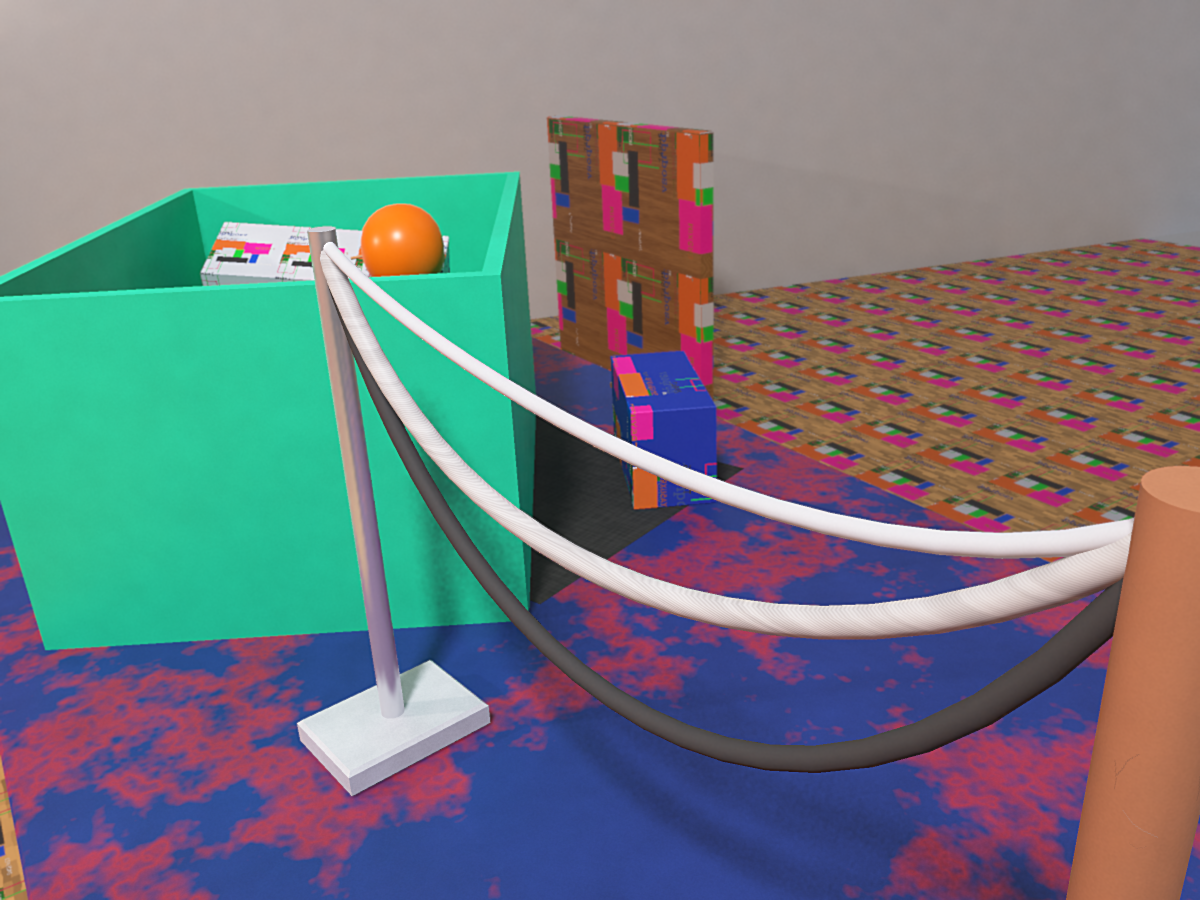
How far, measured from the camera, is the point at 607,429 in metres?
0.935

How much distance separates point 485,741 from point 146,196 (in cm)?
344.2

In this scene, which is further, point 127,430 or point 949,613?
point 127,430

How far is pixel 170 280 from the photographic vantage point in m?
0.848

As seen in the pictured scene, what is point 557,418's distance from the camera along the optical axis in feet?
1.121

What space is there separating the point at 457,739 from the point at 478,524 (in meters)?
0.133

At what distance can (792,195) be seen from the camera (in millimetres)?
4252

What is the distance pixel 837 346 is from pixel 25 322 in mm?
3251

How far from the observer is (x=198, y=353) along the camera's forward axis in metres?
0.570

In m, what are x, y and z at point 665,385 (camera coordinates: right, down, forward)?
(0.051, -0.050, 0.801)

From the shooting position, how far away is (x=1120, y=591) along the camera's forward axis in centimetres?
20.5

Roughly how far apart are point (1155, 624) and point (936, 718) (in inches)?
2.80

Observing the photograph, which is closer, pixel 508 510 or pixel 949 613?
pixel 949 613

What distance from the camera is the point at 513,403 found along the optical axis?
0.614 m

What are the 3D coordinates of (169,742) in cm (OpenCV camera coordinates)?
(-23.0, 15.6, 55.0)

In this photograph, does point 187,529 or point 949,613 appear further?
point 187,529

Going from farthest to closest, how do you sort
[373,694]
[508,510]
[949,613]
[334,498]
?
[334,498], [373,694], [508,510], [949,613]

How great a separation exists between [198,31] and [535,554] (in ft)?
10.678

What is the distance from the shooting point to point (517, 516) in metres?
0.382

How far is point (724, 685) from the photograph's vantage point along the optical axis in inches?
22.66

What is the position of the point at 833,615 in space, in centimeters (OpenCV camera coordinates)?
(6.1, 4.3, 26.9)

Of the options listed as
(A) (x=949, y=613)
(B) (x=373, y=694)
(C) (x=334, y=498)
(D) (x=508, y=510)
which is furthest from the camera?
(C) (x=334, y=498)

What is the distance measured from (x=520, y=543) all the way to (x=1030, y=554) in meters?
0.430
